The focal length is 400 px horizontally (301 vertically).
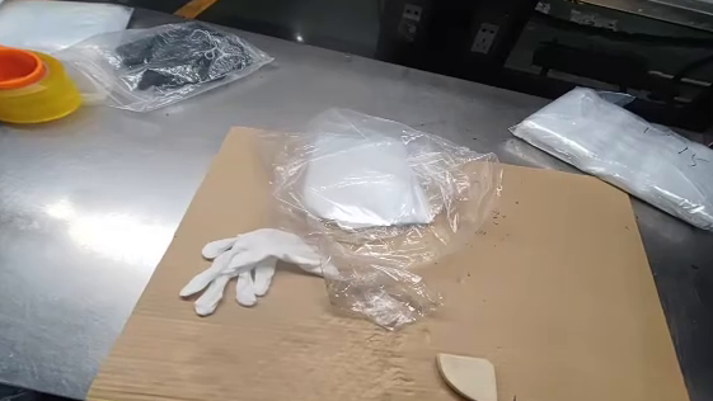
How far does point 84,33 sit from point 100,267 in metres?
0.468

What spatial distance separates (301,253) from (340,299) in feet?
0.247

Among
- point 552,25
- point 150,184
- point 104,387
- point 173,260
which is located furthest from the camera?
point 552,25

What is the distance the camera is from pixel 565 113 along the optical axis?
60.2 cm

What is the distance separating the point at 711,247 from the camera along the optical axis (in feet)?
1.644

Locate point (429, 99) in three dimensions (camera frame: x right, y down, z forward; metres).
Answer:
(0.110, -0.190, 0.648)

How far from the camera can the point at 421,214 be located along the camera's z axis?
46.7 cm

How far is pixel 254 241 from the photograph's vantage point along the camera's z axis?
1.329ft

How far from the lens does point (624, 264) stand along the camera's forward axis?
46.0 cm

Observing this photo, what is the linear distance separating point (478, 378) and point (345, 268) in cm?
18.4

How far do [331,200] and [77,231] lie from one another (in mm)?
266

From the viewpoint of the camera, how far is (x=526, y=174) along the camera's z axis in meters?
0.542

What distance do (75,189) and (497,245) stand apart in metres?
0.477

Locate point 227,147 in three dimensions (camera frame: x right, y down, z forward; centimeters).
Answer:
(-15.7, -8.0, 53.1)

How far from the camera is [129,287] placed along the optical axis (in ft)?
1.254

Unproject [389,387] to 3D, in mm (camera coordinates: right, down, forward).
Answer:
(29, 222, 324)

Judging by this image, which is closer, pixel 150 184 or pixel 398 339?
pixel 398 339

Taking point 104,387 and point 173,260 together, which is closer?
point 104,387

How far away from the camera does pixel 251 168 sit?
1.651ft

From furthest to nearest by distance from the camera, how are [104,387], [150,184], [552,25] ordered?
1. [552,25]
2. [150,184]
3. [104,387]

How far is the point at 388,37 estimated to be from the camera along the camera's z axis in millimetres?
944

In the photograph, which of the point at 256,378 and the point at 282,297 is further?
the point at 282,297

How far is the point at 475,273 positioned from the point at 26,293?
0.439m
